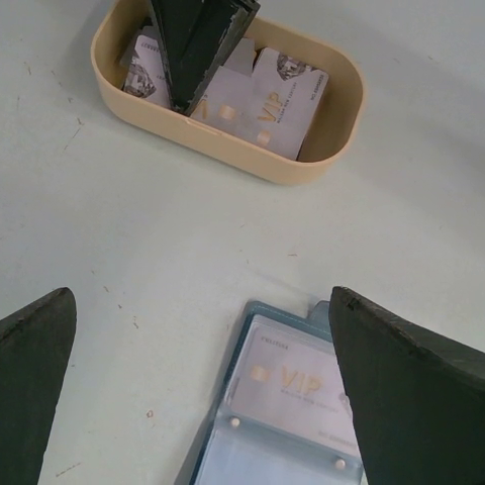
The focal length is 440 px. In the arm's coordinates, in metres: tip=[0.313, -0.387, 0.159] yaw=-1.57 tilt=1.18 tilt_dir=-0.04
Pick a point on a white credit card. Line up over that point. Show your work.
White credit card: at (288, 394)
Where the gripper would land: (184, 336)
Gap right in the picture ≈ 0.065 m
Gap up in the picture ≈ -0.037 m
Picture right, in the arm's axes = (cos(yaw), sin(yaw)) = (cos(-1.57), sin(-1.57)) = (0.001, -1.000)
Picture up, in the arm's axes = (-sin(yaw), cos(yaw)) = (1.000, 0.001)
Move = gap right * picture right + gap up * picture up = 0.065 * (0.001, -1.000) + (-0.037) * (1.000, 0.001) = (-0.037, -0.065) m
New position = tip + move = (0.313, -0.387) + (-0.037, -0.065) = (0.276, -0.452) m
Length of the move = sqrt((-0.037)^2 + (-0.065)^2) = 0.075 m
Lined up before moving (within 0.02 m)? 0.075 >= 0.02, so no
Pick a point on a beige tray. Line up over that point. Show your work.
Beige tray: at (333, 126)
Where the gripper would land: (184, 336)
Gap right in the picture ≈ 0.107 m
Gap up in the picture ≈ 0.149 m
Picture right, in the arm's axes = (cos(yaw), sin(yaw)) = (cos(-1.57), sin(-1.57)) = (0.001, -1.000)
Picture up, in the arm's axes = (-sin(yaw), cos(yaw)) = (1.000, 0.001)
Move = gap right * picture right + gap up * picture up = 0.107 * (0.001, -1.000) + 0.149 * (1.000, 0.001) = (0.149, -0.107) m
New position = tip + move = (0.313, -0.387) + (0.149, -0.107) = (0.462, -0.494) m
Length of the move = sqrt(0.149^2 + (-0.107)^2) = 0.183 m
Lined up before moving (within 0.02 m)? 0.183 >= 0.02, so no
